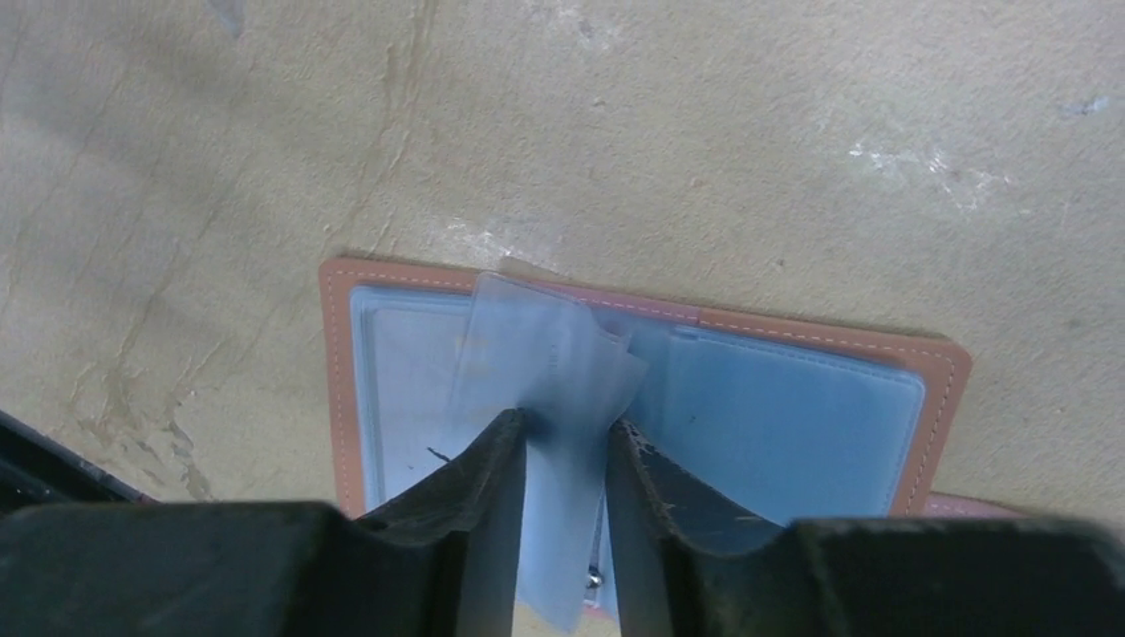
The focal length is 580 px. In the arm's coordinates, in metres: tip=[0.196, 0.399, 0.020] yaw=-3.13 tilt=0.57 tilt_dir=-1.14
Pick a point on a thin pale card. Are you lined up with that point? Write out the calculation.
Thin pale card: at (551, 352)
Where the gripper would land: (565, 428)
Gap right in the picture ≈ -0.003 m
Gap up in the picture ≈ 0.021 m
Picture right, in the arm's axes = (cos(yaw), sin(yaw)) = (cos(-3.13), sin(-3.13)) = (-1.000, -0.012)
Picture up, in the arm's axes = (-sin(yaw), cos(yaw)) = (0.012, -1.000)
Move = gap right × picture right + gap up × picture up = -0.003 × (-1.000, -0.012) + 0.021 × (0.012, -1.000) = (0.003, -0.021) m
Target = tip + move = (0.196, 0.399) + (0.003, -0.021) = (0.199, 0.378) m
Distance to move = √(0.003² + (-0.021)²) = 0.021 m
Lined up (within 0.02 m)? 0.021 ≥ 0.02, so no
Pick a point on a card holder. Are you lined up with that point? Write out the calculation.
Card holder: at (796, 398)
Where the gripper would land: (565, 428)
Gap right in the picture ≈ 0.055 m
Gap up in the picture ≈ 0.013 m
Picture right, in the arm's axes = (cos(yaw), sin(yaw)) = (cos(-3.13), sin(-3.13)) = (-1.000, -0.012)
Picture up, in the arm's axes = (-sin(yaw), cos(yaw)) = (0.012, -1.000)
Move = gap right × picture right + gap up × picture up = 0.055 × (-1.000, -0.012) + 0.013 × (0.012, -1.000) = (-0.055, -0.014) m
Target = tip + move = (0.196, 0.399) + (-0.055, -0.014) = (0.141, 0.385) m
Distance to move = √((-0.055)² + (-0.014)²) = 0.057 m
Lined up (within 0.02 m)? 0.057 ≥ 0.02, so no
